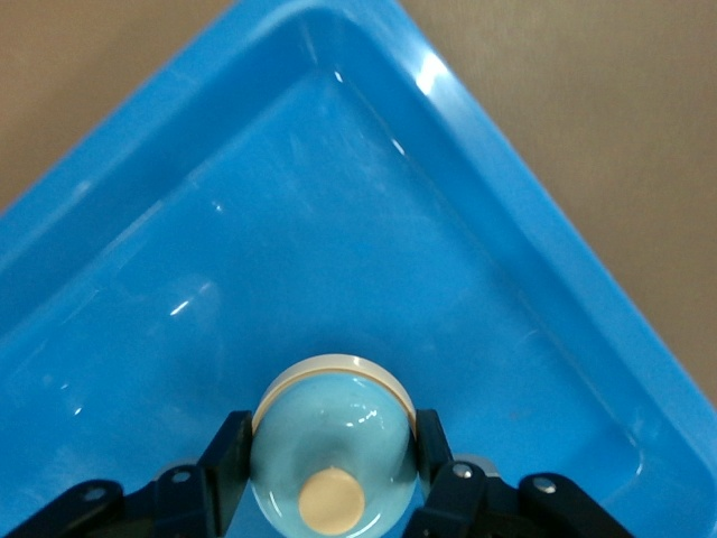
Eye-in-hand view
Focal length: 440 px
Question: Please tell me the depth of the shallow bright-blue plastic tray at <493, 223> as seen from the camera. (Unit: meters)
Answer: 0.160 meters or so.

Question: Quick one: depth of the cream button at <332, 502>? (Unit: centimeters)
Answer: Somewhere near 12.4 centimeters.

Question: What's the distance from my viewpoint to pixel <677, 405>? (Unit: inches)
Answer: 5.9 inches, roughly.

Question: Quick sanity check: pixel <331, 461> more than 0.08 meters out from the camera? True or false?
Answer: True

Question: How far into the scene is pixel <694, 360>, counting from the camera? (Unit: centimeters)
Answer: Roughly 18.1 centimeters.

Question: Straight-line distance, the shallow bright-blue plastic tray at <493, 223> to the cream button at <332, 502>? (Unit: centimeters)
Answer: 10.8 centimeters or so.

